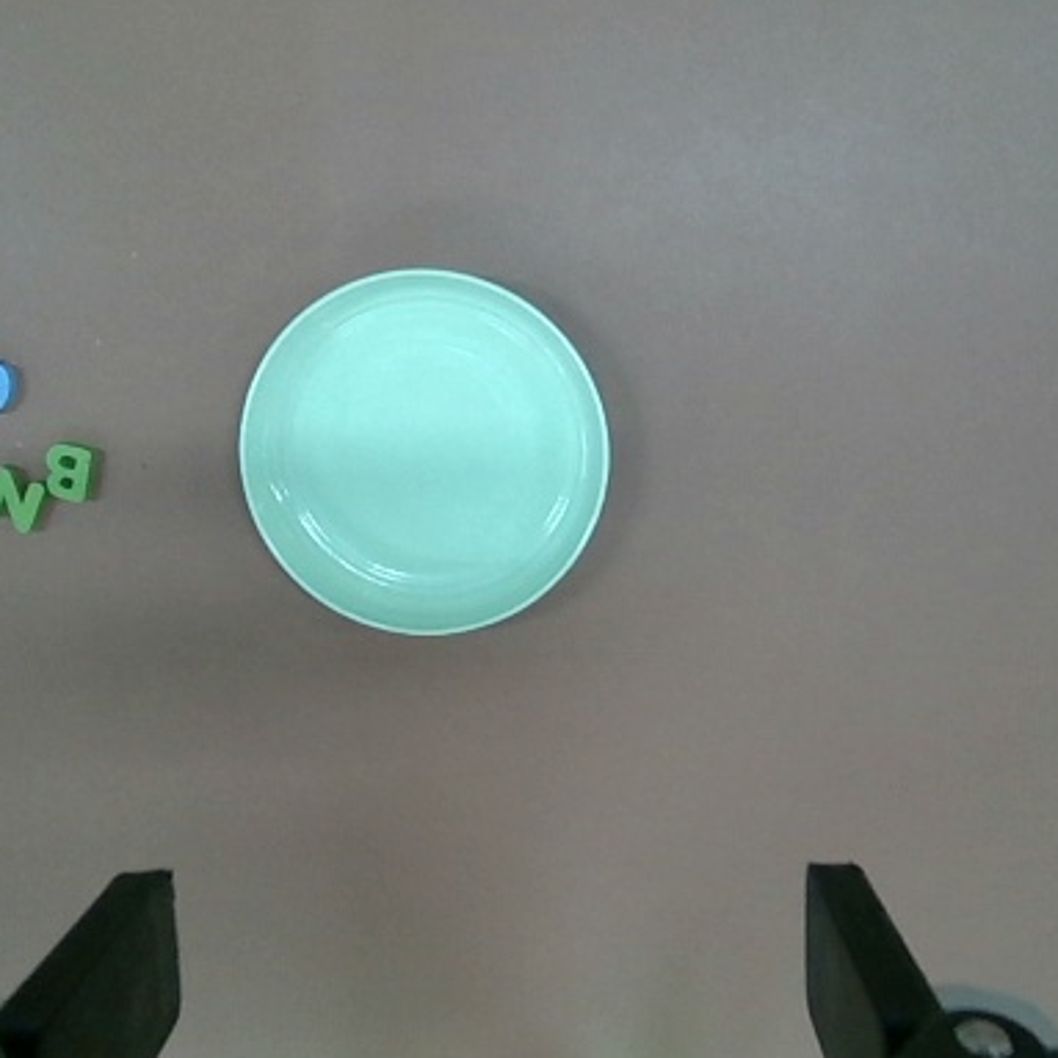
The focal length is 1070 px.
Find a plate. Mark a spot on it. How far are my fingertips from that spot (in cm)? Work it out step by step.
Where the fingertips would meet: pixel (491, 885), depth ≈ 16.4 cm
Plate: pixel (424, 448), depth ≈ 59.5 cm
Forward = object depth − fingertip depth = 59.5 − 16.4 = 43.1 cm
Right of the fingertips ≈ -6.5 cm
Down from the fingertips ≈ -8.6 cm
Total distance = √(forward² + right² + down²) = √(43.1² + (-6.5)² + (-8.6)²) = 44.4 cm
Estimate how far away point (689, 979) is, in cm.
65.5
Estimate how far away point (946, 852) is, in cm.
63.9
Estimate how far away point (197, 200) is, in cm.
57.5
